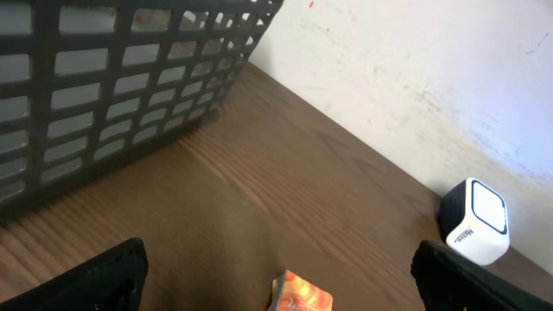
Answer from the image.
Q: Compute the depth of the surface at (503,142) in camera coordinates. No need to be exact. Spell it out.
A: Fifty-two centimetres
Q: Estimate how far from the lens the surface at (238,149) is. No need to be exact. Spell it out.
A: Thirty-eight centimetres
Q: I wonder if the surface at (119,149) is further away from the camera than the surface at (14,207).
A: Yes
